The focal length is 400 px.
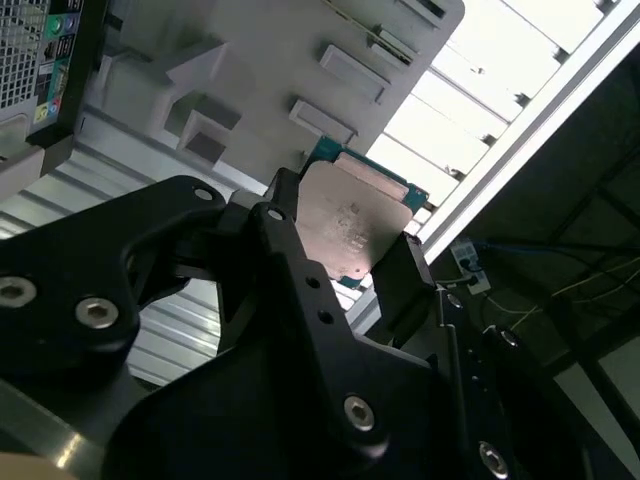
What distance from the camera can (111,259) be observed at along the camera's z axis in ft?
0.232

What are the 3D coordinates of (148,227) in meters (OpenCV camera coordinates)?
(-0.036, -0.002, 0.083)

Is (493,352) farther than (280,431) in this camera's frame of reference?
Yes

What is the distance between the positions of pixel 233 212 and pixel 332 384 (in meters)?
0.062

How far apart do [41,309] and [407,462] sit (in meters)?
0.062

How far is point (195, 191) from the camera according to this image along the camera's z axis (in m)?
0.103

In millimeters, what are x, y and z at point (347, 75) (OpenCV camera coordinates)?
(22, -126, 305)

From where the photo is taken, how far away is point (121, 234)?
78 mm

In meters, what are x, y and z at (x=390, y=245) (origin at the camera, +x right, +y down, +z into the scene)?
(0.027, 0.003, 0.150)

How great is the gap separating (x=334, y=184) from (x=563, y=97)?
0.936 feet

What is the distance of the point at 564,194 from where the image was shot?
1235 mm

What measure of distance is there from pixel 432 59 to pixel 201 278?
0.907ft

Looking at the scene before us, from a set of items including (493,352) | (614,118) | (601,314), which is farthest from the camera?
(601,314)

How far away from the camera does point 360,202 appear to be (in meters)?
0.141

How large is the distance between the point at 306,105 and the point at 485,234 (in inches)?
45.46

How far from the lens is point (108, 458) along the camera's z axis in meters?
0.051

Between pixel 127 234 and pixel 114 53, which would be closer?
pixel 127 234

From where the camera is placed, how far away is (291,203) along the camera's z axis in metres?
0.122

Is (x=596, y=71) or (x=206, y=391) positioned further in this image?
(x=596, y=71)

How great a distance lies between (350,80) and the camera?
0.307 meters

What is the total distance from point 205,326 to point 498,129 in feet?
1.262

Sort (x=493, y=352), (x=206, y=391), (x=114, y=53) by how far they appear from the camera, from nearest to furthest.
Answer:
(x=206, y=391) < (x=493, y=352) < (x=114, y=53)

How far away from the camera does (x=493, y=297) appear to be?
1469mm
